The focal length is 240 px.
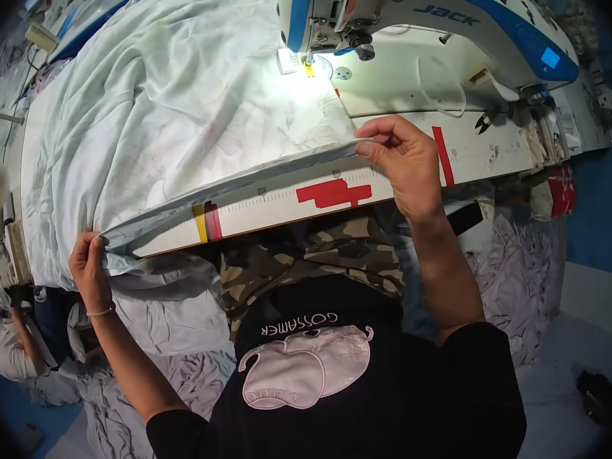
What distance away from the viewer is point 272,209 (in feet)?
0.983

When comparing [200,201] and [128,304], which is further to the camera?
[128,304]

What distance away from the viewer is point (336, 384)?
0.194 metres

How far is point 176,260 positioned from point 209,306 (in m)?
0.310

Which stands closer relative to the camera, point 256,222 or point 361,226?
point 256,222

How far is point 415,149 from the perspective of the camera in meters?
0.210

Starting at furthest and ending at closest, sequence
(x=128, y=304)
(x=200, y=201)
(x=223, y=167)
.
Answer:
(x=128, y=304), (x=223, y=167), (x=200, y=201)

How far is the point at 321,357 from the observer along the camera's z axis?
225 millimetres

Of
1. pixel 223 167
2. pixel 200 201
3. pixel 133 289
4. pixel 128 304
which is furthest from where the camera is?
pixel 128 304

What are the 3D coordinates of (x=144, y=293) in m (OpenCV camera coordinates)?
(-0.300, 0.119, 0.349)

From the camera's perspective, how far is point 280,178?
11.72 inches

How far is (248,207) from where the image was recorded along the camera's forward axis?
29.8cm

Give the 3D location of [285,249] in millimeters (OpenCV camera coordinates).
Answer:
(-47, 46, 527)

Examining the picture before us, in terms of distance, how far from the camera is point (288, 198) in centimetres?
30.1

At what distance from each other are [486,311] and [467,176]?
1200mm

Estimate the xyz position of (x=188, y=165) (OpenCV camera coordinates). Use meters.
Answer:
(-0.154, -0.083, 0.272)

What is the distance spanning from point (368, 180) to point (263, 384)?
0.913 ft

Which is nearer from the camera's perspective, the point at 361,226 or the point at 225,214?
the point at 225,214

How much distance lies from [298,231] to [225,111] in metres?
0.327

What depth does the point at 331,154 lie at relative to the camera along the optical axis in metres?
0.236

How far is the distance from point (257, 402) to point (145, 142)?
370mm

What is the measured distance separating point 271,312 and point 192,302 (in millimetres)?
390

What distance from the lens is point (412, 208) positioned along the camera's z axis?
0.743ft
